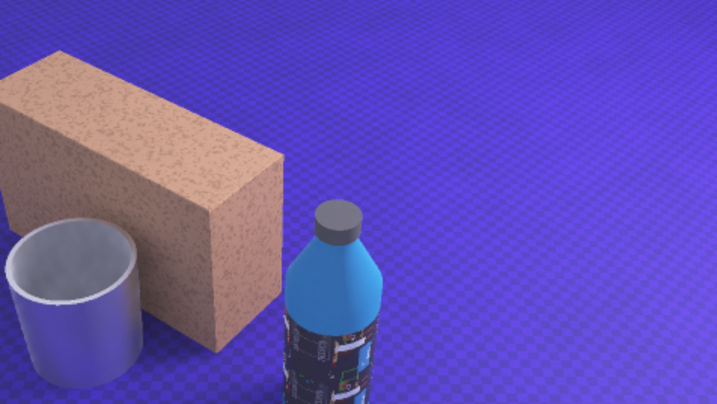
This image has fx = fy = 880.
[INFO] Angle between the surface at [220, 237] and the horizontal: 90 deg
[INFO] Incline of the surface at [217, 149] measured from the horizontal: 0 deg
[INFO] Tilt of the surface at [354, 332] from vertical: 0 deg
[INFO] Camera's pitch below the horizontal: 40 deg
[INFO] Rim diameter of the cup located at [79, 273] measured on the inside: 3.3 inches
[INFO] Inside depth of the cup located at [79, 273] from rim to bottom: 3.6 inches
